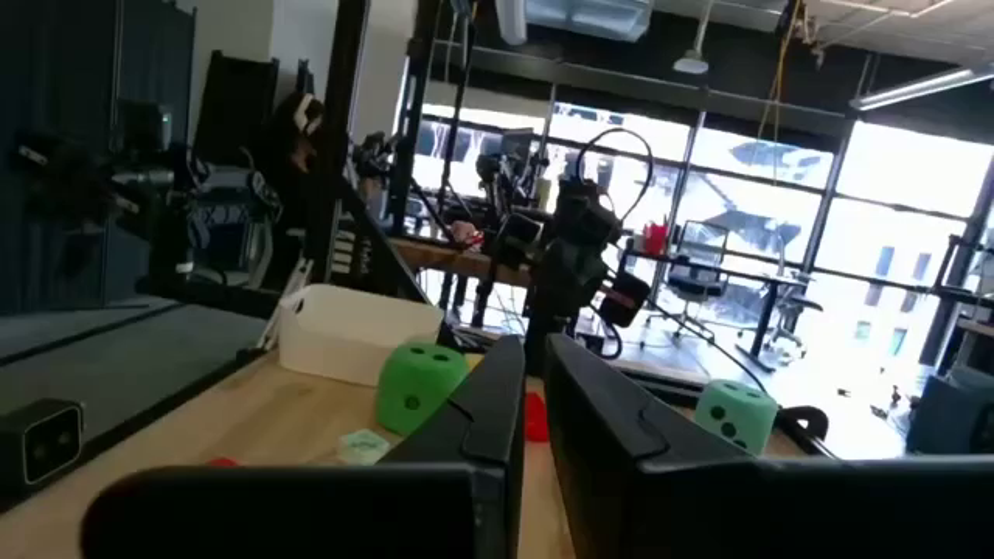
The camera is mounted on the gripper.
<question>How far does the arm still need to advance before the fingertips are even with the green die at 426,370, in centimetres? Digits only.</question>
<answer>35.0</answer>
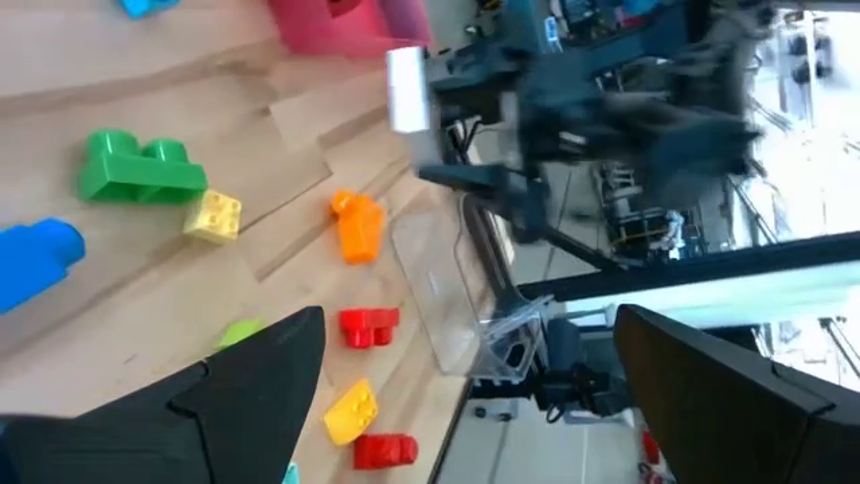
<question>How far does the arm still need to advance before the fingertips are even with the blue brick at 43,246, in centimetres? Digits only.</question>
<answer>10.5</answer>
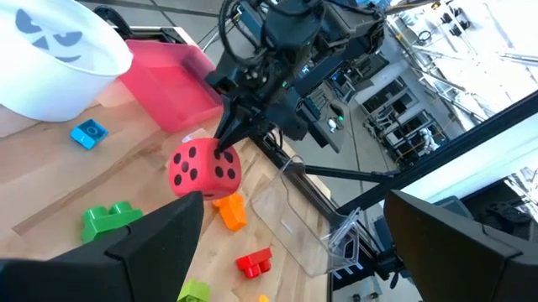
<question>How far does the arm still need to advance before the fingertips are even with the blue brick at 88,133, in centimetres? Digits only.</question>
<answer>26.9</answer>
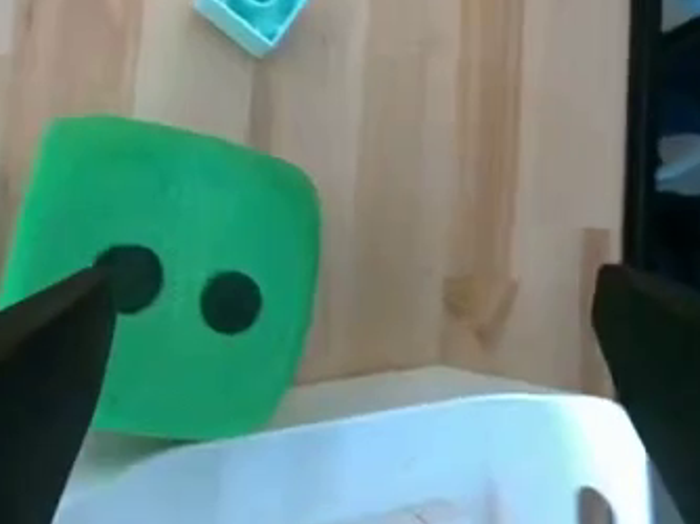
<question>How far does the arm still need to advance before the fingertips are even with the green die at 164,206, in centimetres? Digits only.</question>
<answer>6.2</answer>
